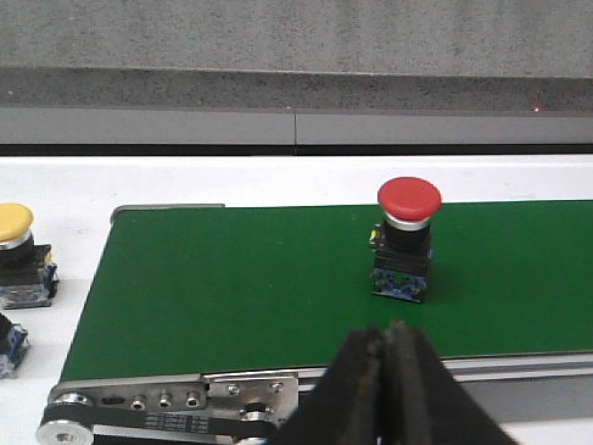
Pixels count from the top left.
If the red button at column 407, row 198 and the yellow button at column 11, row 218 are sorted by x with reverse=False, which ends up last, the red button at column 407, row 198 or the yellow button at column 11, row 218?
the red button

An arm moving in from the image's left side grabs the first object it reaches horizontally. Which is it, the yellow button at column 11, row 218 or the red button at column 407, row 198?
the yellow button

